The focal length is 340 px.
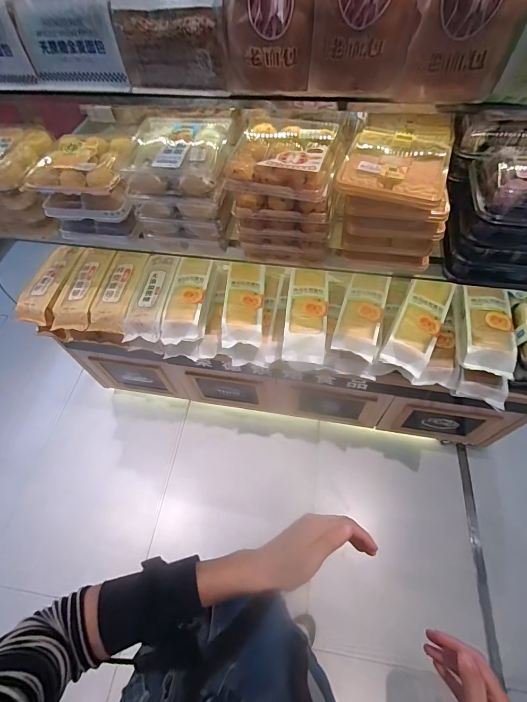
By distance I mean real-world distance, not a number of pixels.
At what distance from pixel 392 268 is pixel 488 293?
428mm

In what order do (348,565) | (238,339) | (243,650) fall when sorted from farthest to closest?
(348,565) > (238,339) > (243,650)

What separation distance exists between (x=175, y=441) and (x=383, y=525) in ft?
3.086

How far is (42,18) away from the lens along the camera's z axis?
22.56 inches

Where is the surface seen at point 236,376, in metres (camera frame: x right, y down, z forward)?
(-0.101, 0.095, 1.293)

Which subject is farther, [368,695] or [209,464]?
[209,464]

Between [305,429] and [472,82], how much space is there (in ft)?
4.157

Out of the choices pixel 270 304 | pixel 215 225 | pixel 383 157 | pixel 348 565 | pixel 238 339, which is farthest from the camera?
pixel 348 565

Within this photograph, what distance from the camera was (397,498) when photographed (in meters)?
1.412

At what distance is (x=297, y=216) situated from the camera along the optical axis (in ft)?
2.228

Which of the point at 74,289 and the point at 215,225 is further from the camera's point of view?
the point at 74,289

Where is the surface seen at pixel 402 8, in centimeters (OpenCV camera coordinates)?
(19.5, -48.2, 48.1)

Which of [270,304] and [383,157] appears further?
[270,304]

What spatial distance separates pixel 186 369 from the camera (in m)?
1.281

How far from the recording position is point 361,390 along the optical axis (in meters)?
1.152

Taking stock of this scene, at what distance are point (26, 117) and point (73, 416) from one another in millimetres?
1212

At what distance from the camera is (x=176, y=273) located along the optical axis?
3.553ft

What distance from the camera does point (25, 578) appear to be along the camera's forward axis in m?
1.305

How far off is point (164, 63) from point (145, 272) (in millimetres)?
598

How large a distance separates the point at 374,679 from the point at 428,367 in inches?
39.41

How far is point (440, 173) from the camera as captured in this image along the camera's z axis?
0.599m

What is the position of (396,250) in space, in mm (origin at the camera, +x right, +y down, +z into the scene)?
(283, -213, 728)

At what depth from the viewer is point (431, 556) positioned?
1.295 metres
